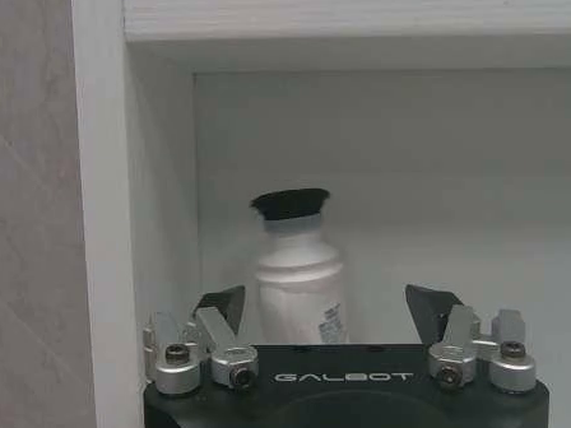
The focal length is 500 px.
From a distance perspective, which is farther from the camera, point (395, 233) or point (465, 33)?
point (395, 233)

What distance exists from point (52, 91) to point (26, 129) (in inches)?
1.05

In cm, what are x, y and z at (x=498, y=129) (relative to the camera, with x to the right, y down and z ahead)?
(10.7, -4.3, 24.7)

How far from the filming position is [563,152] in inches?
9.70

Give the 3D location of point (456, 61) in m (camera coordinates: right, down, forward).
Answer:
(0.076, -0.067, 0.216)

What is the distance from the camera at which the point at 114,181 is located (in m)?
0.161

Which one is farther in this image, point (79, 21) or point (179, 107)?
point (179, 107)

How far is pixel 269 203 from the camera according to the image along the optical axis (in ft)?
0.706

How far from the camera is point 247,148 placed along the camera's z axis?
259 mm

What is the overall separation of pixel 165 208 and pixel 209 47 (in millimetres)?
65

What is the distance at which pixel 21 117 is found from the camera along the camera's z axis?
275 mm

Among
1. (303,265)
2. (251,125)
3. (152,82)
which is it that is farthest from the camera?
(251,125)

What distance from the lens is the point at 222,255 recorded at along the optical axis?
0.267 m

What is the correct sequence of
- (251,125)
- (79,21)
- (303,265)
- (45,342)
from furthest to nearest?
(45,342), (251,125), (303,265), (79,21)

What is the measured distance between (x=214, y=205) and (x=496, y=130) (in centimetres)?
14.9

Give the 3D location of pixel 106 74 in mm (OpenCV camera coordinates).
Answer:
(-56, -44, 157)

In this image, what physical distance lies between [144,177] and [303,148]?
3.97 inches

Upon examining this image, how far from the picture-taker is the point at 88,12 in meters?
0.154

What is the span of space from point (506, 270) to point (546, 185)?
48 mm

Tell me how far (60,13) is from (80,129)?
13.7 centimetres

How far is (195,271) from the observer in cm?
25.3

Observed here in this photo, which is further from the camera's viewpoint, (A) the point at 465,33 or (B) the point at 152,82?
(B) the point at 152,82

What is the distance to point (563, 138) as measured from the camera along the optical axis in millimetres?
245
